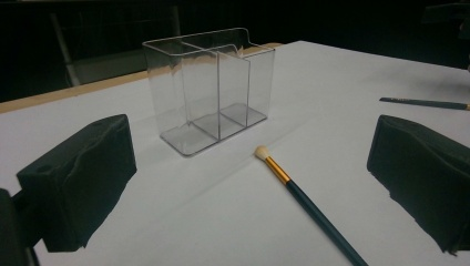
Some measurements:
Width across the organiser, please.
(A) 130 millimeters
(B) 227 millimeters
A

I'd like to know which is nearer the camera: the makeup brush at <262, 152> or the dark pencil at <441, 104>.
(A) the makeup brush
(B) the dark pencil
A

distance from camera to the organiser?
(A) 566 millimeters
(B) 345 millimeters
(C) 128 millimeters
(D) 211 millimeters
D

